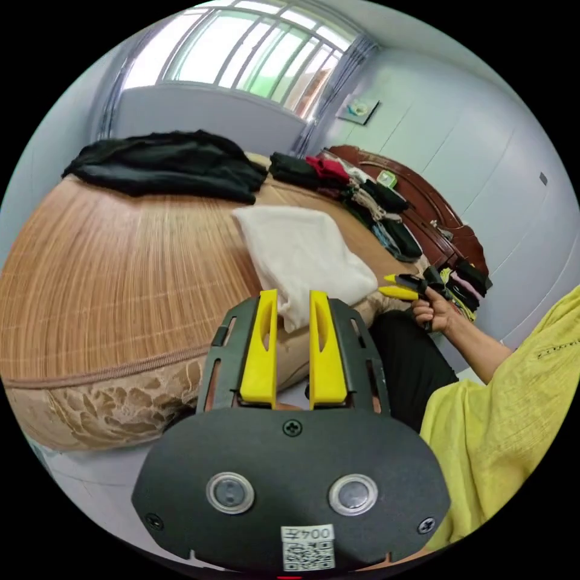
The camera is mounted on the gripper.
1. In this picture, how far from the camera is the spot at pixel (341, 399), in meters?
The estimated depth of the spot at pixel (341, 399) from the camera is 0.061 meters.
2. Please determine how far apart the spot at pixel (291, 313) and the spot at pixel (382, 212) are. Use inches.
The estimated distance from the spot at pixel (382, 212) to the spot at pixel (291, 313) is 47.9 inches.
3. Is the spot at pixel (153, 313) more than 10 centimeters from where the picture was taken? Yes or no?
Yes
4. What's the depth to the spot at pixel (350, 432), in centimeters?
Relative to the camera, the spot at pixel (350, 432) sits at a depth of 4.4 centimeters.
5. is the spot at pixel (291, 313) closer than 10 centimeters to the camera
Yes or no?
No
